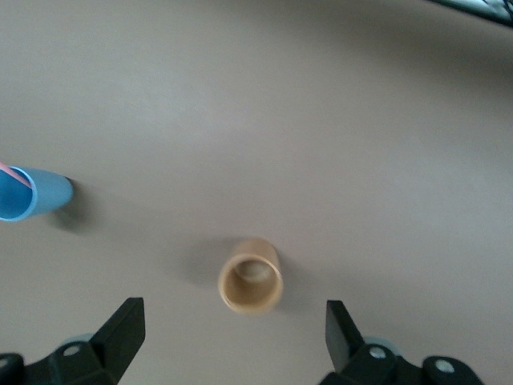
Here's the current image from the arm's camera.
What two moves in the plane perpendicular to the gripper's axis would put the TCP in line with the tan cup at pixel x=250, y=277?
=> 1 mm right, 119 mm down
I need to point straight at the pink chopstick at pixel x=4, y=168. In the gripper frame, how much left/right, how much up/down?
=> 337 mm left, 65 mm up
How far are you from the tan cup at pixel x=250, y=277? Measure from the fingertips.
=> around 362 mm
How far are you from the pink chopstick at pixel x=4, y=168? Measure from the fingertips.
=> around 438 mm
